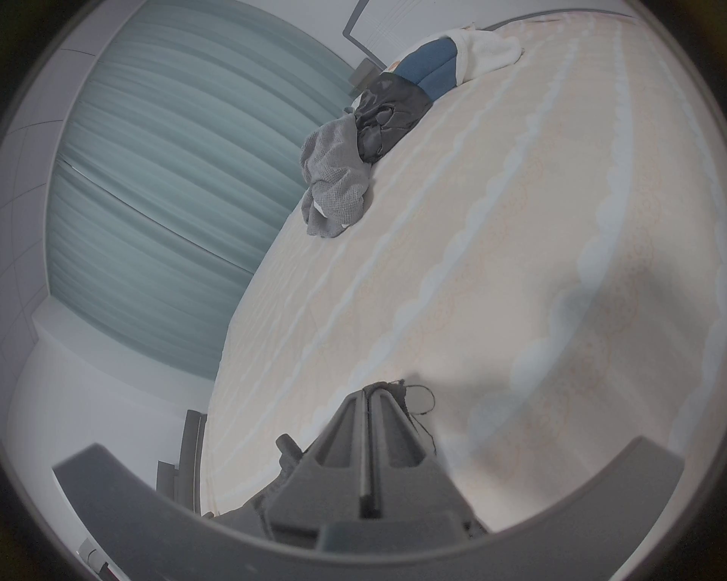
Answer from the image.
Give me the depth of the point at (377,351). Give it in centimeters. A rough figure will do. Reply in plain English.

Along the camera's viewing axis, the point at (377,351) is 14 centimeters out.

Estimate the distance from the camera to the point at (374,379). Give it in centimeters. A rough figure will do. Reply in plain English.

From the look of it, the point at (374,379) is 13 centimeters from the camera.

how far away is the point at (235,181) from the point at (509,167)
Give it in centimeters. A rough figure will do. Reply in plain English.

The estimated distance from the point at (235,181) to the point at (509,167) is 150 centimeters.

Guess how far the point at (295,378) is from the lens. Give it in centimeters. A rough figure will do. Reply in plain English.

Along the camera's viewing axis, the point at (295,378) is 21 centimeters out.

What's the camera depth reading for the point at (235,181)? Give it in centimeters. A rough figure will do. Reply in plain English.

From where the picture was taken, the point at (235,181) is about 106 centimeters away.

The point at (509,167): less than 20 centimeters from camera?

Yes

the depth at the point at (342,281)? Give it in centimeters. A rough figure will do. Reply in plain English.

The point at (342,281) is at a depth of 22 centimeters.

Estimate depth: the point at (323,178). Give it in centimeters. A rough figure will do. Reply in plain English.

From the look of it, the point at (323,178) is 25 centimeters from the camera.

